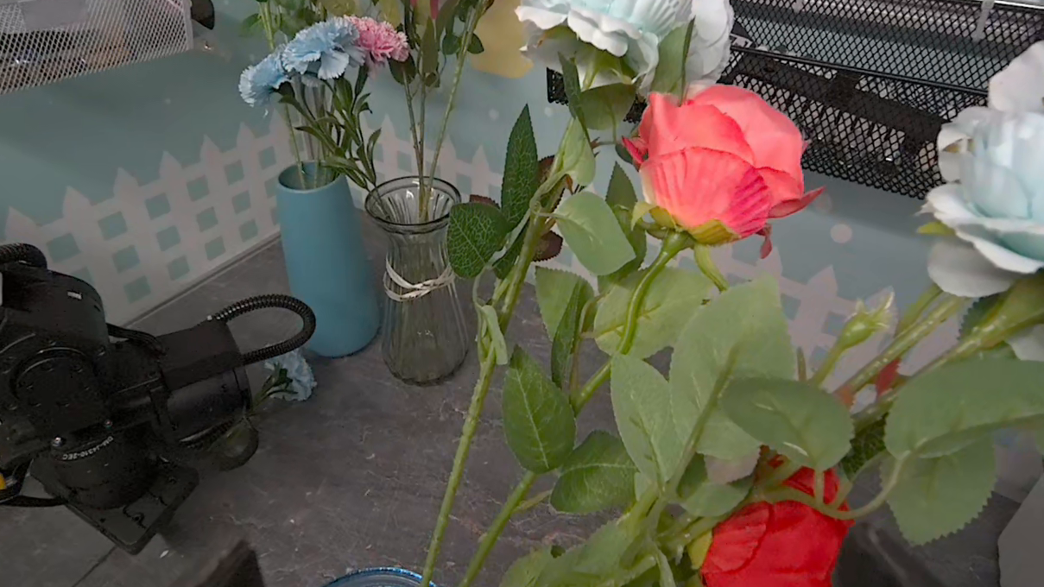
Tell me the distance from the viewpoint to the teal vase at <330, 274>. around 65.8 centimeters
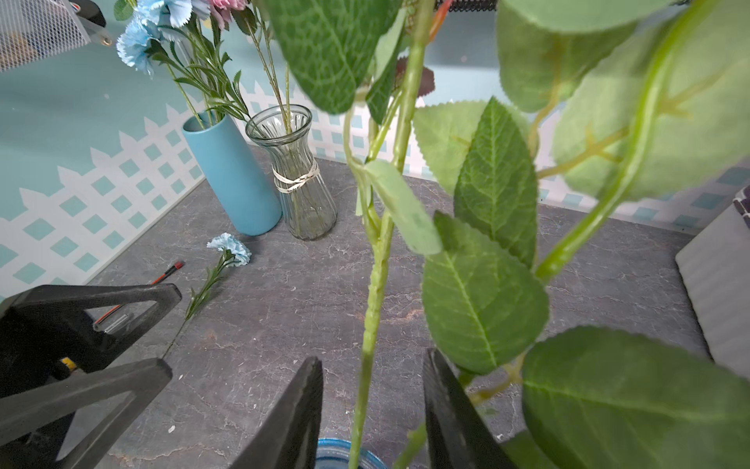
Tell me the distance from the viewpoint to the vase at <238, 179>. around 45.4 centimeters
